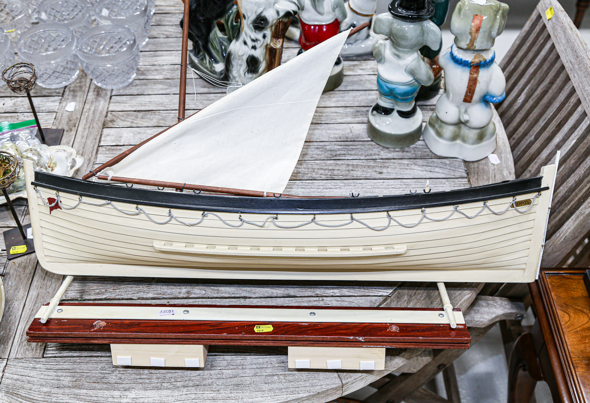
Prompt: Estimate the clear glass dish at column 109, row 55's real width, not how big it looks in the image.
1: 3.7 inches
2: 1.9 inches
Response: 1

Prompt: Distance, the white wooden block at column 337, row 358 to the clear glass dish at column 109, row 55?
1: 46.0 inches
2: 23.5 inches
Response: 2

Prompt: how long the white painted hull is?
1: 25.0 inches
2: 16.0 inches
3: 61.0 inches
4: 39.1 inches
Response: 1

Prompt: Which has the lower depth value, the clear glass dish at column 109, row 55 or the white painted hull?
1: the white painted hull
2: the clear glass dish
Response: 1

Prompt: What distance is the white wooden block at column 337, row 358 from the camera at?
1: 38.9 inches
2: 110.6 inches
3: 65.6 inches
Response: 1

